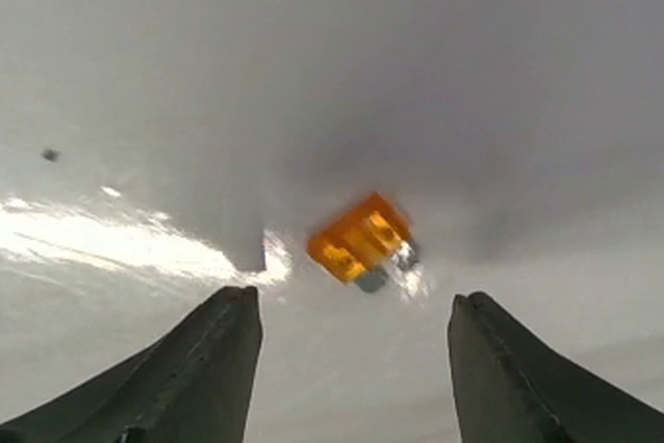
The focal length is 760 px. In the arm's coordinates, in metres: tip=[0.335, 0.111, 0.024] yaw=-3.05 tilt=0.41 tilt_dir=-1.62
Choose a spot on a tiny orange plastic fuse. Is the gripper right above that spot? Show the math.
Tiny orange plastic fuse: pixel (368, 233)
Going straight down, the gripper lands at: (337, 281)
Offset right in the image ≈ 0.006 m
Offset up in the image ≈ 0.010 m
Image right, in the arm's axes = (cos(yaw), sin(yaw)) = (cos(-3.05), sin(-3.05)) = (-0.996, -0.091)
Image up, in the arm's axes = (-sin(yaw), cos(yaw)) = (0.091, -0.996)
Move = offset right · image right + offset up · image up = 0.006 · (-0.996, -0.091) + 0.010 · (0.091, -0.996) = (-0.005, -0.011) m
Goal = tip + move = (0.335, 0.111) + (-0.005, -0.011) = (0.330, 0.100) m
Length of the move = √((-0.005)² + (-0.011)²) = 0.012 m
Lined up (within 0.02 m)? 0.012 < 0.02, so yes
